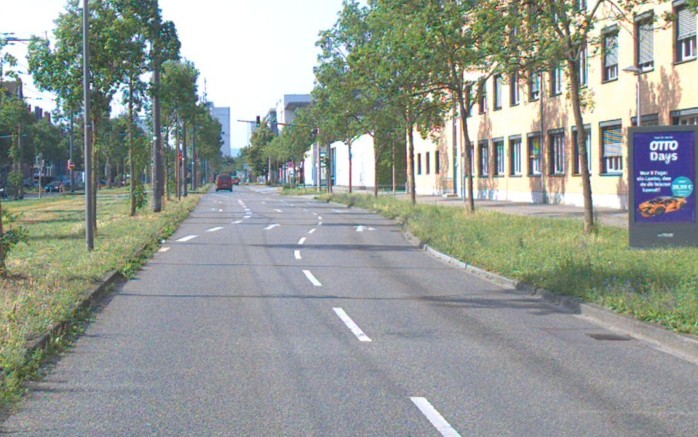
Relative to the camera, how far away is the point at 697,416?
8380mm

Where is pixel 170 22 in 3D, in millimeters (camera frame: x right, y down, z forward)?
(-6333, -6620, 41165)

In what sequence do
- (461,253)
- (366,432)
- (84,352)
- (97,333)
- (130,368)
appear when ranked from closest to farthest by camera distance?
(366,432) < (130,368) < (84,352) < (97,333) < (461,253)

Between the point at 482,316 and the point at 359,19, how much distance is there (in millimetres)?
44040

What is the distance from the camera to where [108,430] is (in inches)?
289

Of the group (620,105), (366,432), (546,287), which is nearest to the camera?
(366,432)

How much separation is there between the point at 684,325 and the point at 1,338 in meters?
6.72

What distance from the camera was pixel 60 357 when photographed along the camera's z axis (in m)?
10.2

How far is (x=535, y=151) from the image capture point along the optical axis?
59971 mm

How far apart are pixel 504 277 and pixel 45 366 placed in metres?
10.7

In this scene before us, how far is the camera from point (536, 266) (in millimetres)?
18961

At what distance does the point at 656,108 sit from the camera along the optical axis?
1673 inches

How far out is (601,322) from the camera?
1401 cm

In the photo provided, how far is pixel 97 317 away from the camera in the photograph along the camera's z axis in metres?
13.1

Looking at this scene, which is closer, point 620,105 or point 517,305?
point 517,305

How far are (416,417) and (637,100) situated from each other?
3806 centimetres

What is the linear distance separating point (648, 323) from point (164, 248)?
1505cm

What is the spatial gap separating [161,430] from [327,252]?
62.5 feet

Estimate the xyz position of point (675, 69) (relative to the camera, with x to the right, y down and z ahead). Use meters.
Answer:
(10.97, -4.82, 40.72)

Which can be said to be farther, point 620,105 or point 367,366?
point 620,105

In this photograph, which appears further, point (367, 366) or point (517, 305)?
point (517, 305)

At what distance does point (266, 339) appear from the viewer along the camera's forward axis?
1172 centimetres

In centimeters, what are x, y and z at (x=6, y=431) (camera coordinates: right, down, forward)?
(-208, 124, 706)
